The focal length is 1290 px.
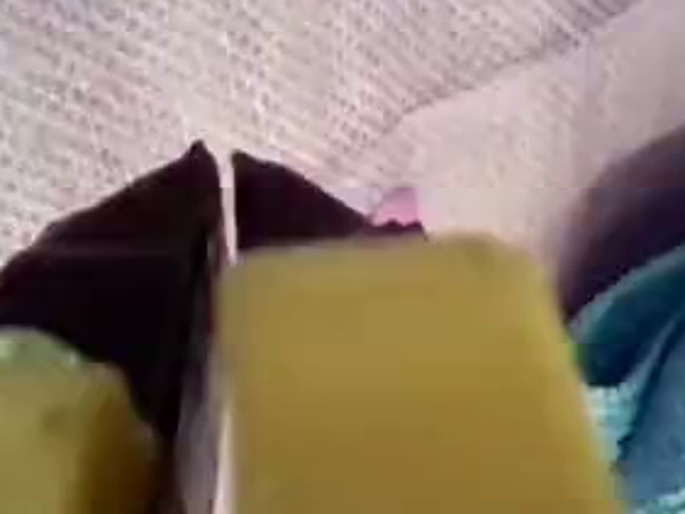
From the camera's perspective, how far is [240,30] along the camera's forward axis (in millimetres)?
102

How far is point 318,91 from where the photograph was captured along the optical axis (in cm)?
11.0

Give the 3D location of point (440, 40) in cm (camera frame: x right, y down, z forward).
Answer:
(0.9, -2.0, 11.7)

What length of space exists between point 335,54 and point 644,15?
1.75 inches

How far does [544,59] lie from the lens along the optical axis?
129 millimetres

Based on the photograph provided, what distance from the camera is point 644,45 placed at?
141mm

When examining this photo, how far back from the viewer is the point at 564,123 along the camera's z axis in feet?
0.448

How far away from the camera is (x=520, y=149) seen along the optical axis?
0.134 m

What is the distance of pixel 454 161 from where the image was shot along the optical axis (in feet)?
0.417

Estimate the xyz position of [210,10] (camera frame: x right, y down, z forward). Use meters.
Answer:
(-0.010, -0.019, 0.099)

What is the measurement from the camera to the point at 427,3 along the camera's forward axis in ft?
0.373

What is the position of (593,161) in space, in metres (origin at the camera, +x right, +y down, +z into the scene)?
(0.029, -0.011, 0.145)

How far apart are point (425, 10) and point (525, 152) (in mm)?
26

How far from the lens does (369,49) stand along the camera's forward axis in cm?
11.2
